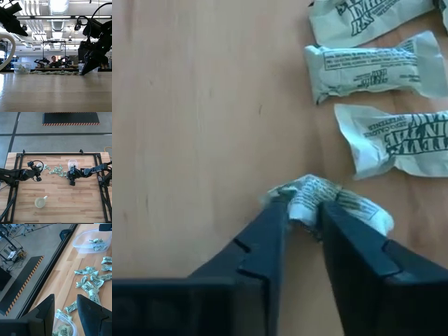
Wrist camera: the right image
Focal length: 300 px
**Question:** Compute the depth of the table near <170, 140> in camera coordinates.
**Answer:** 0.116 m

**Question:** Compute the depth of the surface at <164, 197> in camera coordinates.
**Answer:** 0.110 m

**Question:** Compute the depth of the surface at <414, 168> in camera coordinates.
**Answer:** 0.112 m

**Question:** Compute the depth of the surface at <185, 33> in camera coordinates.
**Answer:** 0.129 m

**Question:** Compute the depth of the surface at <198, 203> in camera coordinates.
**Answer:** 0.110 m

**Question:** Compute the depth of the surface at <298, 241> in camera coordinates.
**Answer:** 0.108 m

